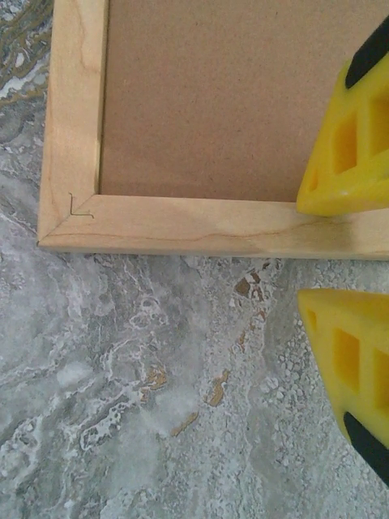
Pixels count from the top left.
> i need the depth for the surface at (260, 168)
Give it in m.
0.104 m.
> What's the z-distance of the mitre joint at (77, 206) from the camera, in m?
0.091 m.
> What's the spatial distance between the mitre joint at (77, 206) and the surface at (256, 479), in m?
0.100 m.
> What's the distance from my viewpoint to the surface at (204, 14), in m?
0.108 m.
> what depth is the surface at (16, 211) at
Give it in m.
0.102 m.
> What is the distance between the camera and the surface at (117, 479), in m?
0.095 m.
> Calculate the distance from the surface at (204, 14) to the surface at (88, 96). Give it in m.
0.051 m.
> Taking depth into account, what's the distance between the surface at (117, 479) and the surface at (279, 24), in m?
0.159 m.
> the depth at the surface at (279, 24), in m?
0.111 m.
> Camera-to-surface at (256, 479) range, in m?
0.099 m.
